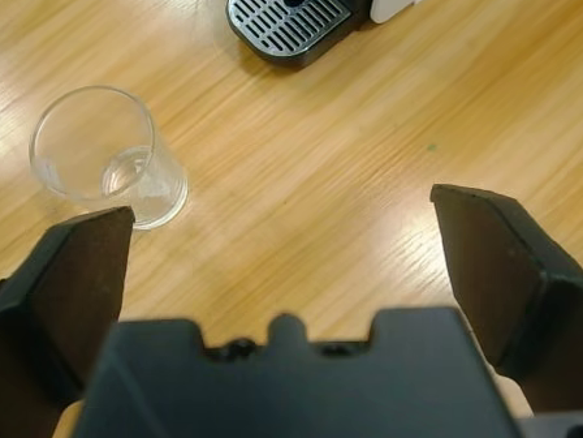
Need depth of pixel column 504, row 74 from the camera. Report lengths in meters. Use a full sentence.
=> In this image, the depth of pixel column 504, row 74 is roughly 0.322 meters.
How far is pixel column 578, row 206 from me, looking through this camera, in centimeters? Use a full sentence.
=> In this image, the depth of pixel column 578, row 206 is roughly 29.4 centimeters.
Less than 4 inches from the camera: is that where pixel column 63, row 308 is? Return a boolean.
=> True
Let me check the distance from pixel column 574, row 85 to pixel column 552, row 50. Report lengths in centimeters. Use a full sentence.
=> The direct distance between pixel column 574, row 85 and pixel column 552, row 50 works out to 3.5 centimeters.
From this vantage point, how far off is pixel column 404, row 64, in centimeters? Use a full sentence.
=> The range from the camera to pixel column 404, row 64 is 32.6 centimeters.
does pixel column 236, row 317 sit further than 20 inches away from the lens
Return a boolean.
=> False
